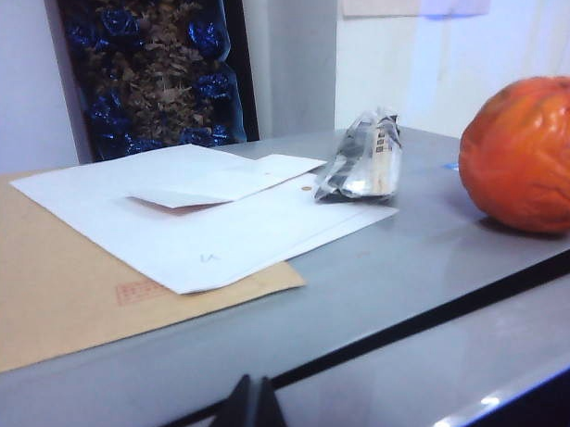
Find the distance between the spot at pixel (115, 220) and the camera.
About 22.2 centimetres.
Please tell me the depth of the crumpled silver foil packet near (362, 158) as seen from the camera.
About 30.4 centimetres.
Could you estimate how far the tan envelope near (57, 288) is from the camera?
About 16.4 centimetres.
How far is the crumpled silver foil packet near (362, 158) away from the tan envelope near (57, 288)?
About 21.2 centimetres.
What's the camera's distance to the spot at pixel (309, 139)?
About 40.6 centimetres.
